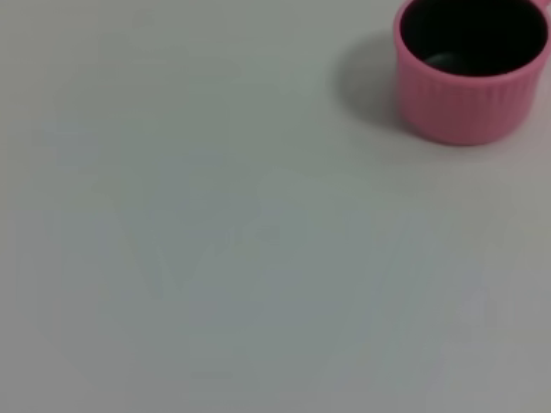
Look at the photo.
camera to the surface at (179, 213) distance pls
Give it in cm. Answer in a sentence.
Looking through the camera, the surface at (179, 213) is about 46.6 centimetres away.
